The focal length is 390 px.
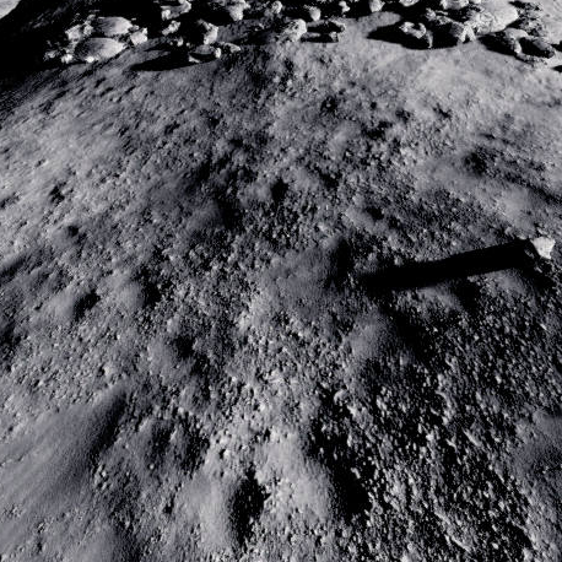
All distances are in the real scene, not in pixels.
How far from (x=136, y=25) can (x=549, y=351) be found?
1693cm

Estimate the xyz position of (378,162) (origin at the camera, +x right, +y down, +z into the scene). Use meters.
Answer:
(2.08, -2.49, 8.39)

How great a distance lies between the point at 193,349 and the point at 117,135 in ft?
24.3

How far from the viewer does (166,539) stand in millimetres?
3573

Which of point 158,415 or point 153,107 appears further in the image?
point 153,107

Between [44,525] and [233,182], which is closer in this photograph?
[44,525]

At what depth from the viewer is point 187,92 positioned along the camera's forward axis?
37.8ft

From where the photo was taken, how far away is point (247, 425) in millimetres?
4392

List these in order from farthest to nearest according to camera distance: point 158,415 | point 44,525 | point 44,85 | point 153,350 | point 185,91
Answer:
point 44,85 > point 185,91 > point 153,350 > point 158,415 > point 44,525

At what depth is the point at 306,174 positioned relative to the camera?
829cm

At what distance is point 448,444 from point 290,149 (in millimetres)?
7021

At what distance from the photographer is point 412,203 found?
731 centimetres

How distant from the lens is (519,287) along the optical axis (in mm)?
5598

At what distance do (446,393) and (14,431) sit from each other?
521 centimetres

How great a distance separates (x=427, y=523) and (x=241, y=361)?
2716 millimetres

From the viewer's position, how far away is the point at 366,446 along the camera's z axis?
418 centimetres

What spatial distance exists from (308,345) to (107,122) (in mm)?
9020

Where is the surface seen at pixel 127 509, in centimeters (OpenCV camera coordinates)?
(-152, 227, 383)

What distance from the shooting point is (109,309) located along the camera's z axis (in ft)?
20.0

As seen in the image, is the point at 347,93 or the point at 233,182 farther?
the point at 347,93

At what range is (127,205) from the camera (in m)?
8.34

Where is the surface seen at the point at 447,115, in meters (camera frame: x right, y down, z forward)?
(4.13, -4.07, 9.82)

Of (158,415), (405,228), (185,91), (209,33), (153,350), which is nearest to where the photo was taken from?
(158,415)
